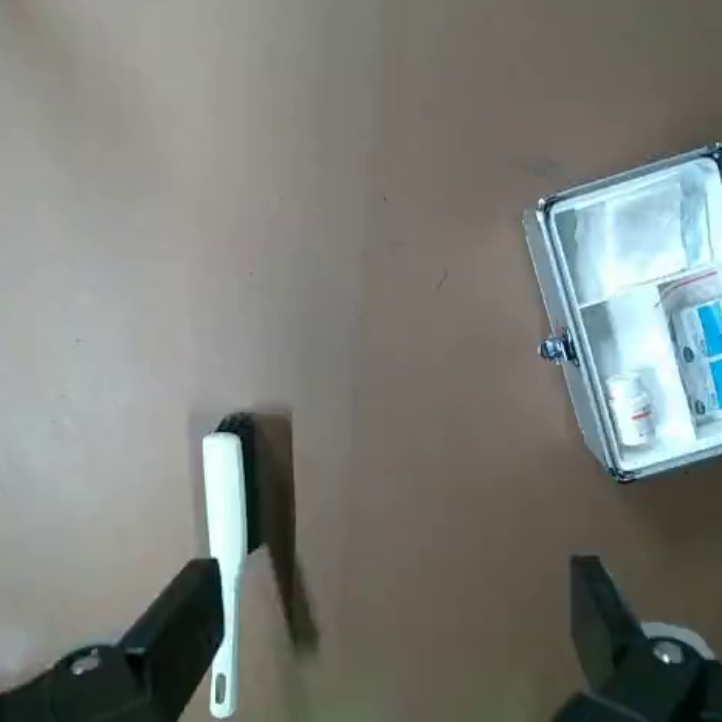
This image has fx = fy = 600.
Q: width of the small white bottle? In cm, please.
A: 3 cm.
